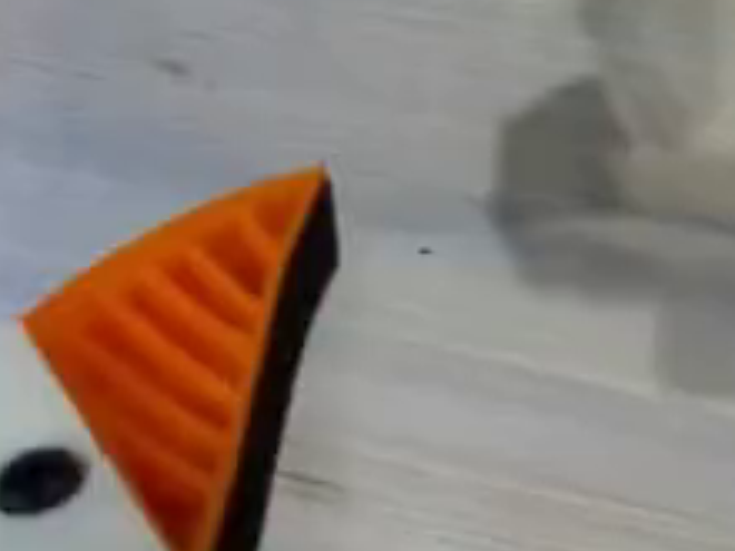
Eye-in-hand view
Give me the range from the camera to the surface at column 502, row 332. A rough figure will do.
About 15 in from the camera.
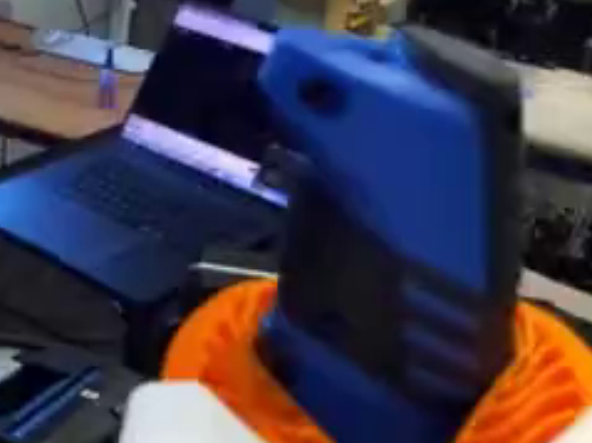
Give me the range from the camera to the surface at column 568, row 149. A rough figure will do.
About 80 in from the camera.
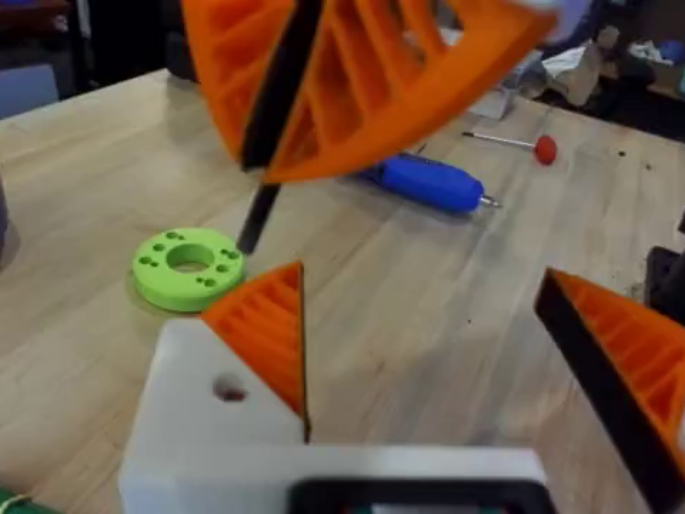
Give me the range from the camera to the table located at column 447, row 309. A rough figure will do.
About 17 in from the camera.
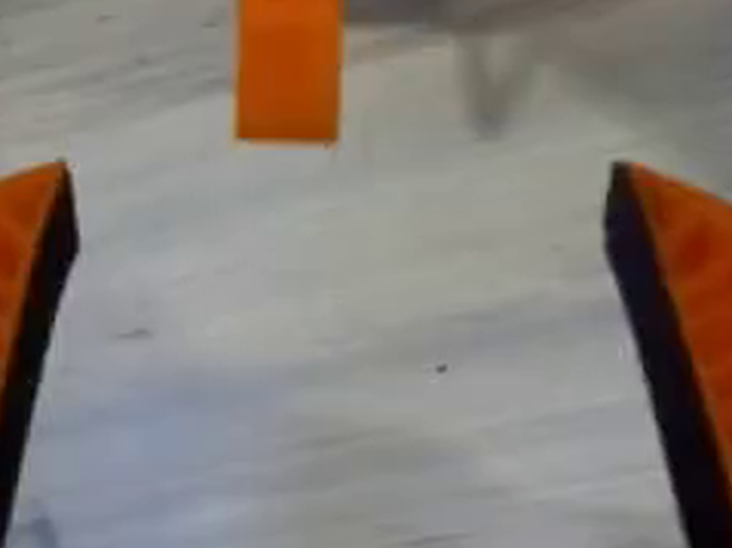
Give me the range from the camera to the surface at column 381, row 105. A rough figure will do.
About 12 in from the camera.
